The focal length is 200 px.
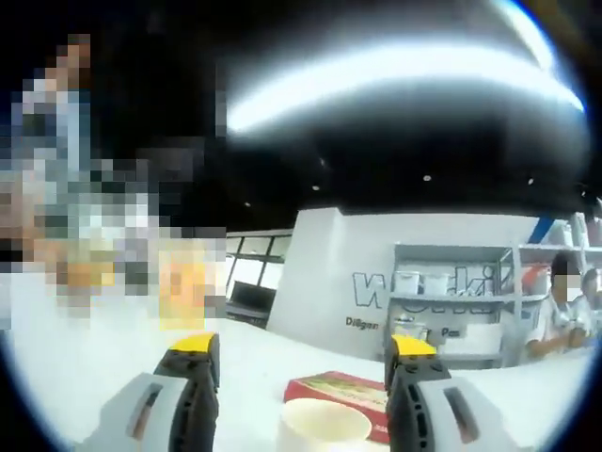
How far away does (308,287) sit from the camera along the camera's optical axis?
2.823 metres

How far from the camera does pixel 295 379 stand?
26.6 cm

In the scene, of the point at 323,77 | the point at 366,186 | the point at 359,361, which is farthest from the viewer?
the point at 366,186

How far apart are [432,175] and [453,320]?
1.829 metres

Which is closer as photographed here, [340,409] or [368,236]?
[340,409]

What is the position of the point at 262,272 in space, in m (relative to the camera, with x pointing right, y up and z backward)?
(-0.872, -0.633, -4.270)

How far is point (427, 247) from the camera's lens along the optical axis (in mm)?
1887

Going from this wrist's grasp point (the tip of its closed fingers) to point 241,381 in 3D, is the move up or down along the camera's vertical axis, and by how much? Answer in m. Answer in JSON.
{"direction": "down", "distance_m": 0.205}

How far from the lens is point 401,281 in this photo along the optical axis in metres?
1.852

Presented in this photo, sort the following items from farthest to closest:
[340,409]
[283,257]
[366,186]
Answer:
[283,257] > [366,186] > [340,409]

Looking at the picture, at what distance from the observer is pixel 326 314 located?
8.757ft

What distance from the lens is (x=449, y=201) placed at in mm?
2257

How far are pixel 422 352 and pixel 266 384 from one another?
0.357 m

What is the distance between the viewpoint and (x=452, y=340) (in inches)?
51.47

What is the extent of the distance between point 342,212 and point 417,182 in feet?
4.506

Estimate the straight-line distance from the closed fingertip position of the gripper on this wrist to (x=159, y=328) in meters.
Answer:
0.505

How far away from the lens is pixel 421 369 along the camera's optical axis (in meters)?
0.061

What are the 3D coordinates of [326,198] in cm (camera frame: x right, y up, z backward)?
(38.7, 73.0, -312.6)

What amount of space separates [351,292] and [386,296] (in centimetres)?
49.4

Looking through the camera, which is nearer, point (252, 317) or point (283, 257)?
point (252, 317)

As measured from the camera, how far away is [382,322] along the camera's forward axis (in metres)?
2.268

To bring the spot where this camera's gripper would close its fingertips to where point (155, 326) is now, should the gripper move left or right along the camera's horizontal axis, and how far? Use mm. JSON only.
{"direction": "left", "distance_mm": 408}

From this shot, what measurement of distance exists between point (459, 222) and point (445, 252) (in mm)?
783

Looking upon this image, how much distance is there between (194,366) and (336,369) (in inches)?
24.42

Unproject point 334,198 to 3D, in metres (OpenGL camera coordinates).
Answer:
(0.500, 0.718, -3.065)

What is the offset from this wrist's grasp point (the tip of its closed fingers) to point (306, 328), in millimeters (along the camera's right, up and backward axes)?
(36, -1115, -2462)
